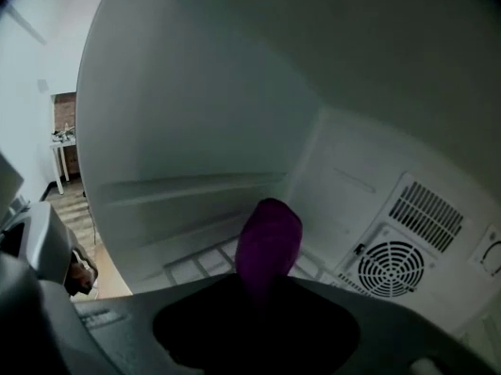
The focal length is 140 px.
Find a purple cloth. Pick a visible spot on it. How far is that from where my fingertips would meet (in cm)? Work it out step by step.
Where the fingertips would meet: pixel (249, 268), depth ≈ 10.7 cm
Purple cloth: pixel (269, 236), depth ≈ 10.9 cm
Forward = object depth − fingertip depth = 10.9 − 10.7 = 0.2 cm
Right of the fingertips ≈ 1.5 cm
Down from the fingertips ≈ -2.6 cm
Straight-line distance = √(forward² + right² + down²) = √(0.2² + 1.5² + (-2.6)²) = 3.0 cm
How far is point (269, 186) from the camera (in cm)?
16.1
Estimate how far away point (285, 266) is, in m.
0.105
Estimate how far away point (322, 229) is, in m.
0.177
